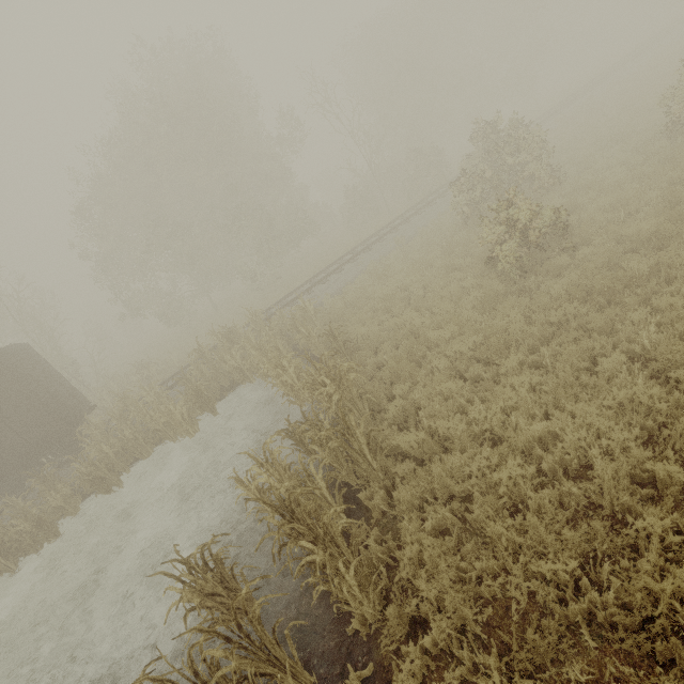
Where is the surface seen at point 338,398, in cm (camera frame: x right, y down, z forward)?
(-8, 120, 734)

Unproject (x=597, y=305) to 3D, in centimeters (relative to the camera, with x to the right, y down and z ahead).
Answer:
(519, -75, 694)

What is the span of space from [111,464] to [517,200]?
49.8 feet

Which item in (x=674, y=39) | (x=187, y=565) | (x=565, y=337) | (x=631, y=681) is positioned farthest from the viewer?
(x=674, y=39)

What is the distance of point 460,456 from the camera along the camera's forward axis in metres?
5.60

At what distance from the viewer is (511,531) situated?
4.20m

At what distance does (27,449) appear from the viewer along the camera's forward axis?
12844 mm

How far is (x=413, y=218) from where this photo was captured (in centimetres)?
1969

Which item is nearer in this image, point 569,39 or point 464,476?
point 464,476

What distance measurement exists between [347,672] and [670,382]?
5.77m

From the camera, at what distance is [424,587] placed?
3984 mm

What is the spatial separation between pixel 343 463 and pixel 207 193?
25340 mm

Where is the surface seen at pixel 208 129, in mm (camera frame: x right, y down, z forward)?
(-8110, -12930, 20844)

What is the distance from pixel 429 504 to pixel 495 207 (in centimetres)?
760

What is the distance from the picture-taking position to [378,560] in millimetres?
5012

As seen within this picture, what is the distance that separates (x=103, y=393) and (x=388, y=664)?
20304mm

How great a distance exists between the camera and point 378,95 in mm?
29562

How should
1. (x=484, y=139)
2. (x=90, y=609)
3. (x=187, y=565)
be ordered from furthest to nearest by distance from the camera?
(x=484, y=139), (x=90, y=609), (x=187, y=565)

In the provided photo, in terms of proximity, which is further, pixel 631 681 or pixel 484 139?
pixel 484 139

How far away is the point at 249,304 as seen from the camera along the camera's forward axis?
25.1 metres

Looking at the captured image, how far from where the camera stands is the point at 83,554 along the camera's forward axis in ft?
32.1

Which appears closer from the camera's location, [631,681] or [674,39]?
[631,681]
